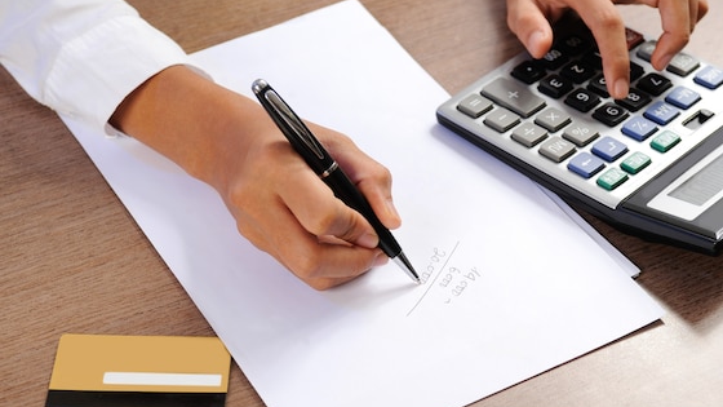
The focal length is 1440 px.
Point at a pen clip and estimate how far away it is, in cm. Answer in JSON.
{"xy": [293, 123], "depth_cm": 71.6}
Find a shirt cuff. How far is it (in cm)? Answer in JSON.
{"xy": [107, 67], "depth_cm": 82.4}
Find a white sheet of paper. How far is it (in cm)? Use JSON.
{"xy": [381, 315], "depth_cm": 72.8}
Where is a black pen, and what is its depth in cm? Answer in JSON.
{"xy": [328, 169], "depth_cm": 72.8}
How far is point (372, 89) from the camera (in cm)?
85.8
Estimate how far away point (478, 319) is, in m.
0.722
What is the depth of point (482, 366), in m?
0.702
